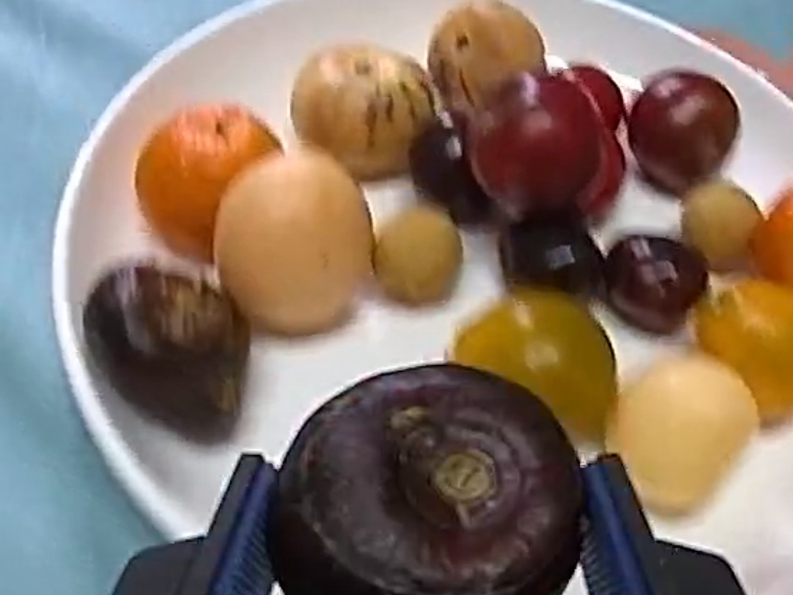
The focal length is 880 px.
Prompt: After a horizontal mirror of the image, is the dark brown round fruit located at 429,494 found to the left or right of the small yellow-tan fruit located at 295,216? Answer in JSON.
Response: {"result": "left"}

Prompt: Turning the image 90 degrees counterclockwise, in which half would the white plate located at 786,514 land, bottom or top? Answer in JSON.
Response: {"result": "top"}

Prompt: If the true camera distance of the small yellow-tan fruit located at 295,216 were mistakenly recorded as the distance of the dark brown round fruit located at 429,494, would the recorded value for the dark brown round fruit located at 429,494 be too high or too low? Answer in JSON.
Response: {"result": "too high"}

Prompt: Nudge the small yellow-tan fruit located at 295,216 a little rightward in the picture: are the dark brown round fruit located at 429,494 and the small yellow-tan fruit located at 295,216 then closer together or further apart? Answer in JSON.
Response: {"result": "closer together"}

